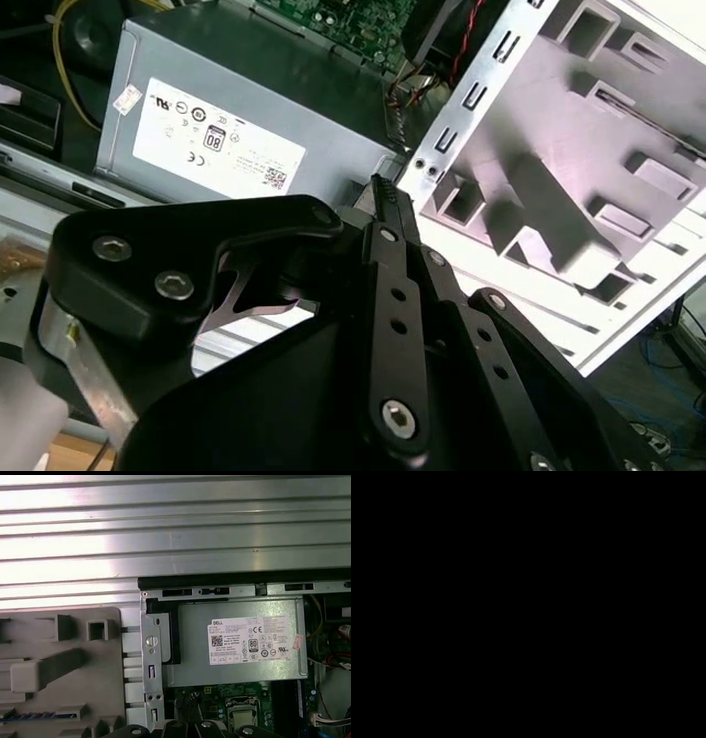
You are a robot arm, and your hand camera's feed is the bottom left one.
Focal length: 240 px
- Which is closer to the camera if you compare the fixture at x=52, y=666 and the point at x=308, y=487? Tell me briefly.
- Should be the fixture at x=52, y=666.
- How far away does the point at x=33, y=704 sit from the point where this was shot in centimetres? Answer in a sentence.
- It's 35.8 centimeters away.
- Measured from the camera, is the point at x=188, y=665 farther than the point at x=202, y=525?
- nope
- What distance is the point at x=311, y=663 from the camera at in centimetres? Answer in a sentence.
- The point at x=311, y=663 sits about 36.4 centimeters away.
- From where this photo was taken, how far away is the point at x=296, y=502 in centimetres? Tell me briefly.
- Roughly 40.1 centimeters from the viewpoint.
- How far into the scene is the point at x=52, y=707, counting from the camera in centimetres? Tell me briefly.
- 35.8 centimeters, roughly.
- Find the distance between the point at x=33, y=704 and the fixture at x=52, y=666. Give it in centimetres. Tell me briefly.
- approx 14.7 centimeters
